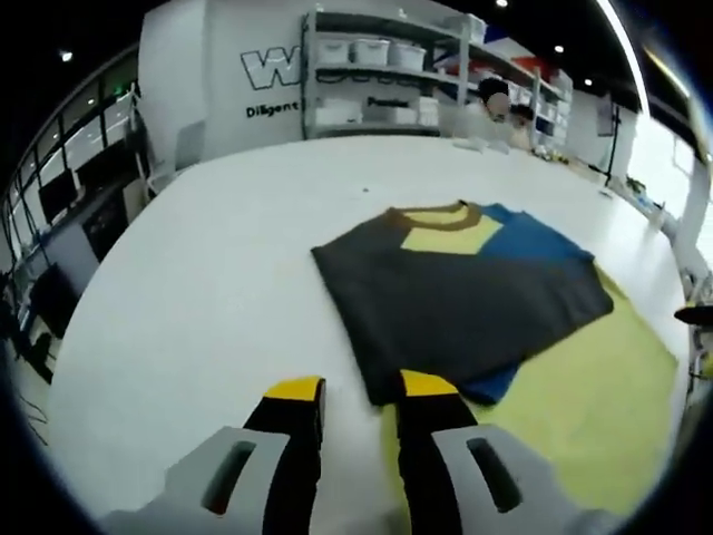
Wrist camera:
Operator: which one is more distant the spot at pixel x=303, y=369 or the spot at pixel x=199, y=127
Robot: The spot at pixel x=199, y=127.
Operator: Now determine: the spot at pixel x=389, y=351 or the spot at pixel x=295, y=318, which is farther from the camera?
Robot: The spot at pixel x=295, y=318.
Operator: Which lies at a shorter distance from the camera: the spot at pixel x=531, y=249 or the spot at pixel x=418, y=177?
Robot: The spot at pixel x=531, y=249.
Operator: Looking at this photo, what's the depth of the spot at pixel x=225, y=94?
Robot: Around 60.8 in.
